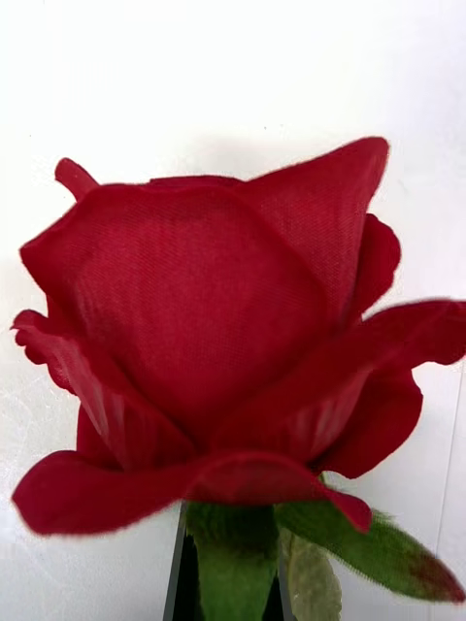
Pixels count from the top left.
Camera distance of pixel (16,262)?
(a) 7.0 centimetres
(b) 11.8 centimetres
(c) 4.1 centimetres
b
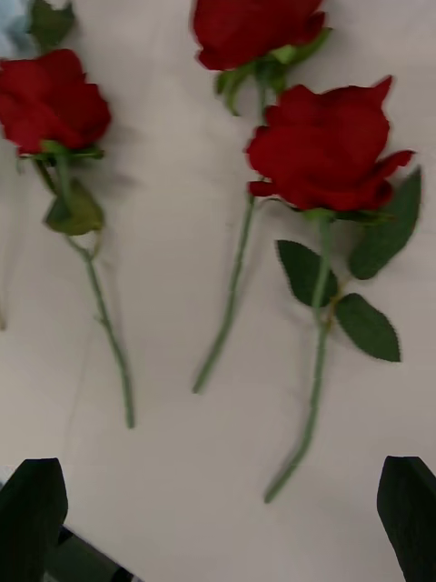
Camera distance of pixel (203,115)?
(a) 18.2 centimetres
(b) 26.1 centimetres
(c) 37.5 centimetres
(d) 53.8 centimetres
b
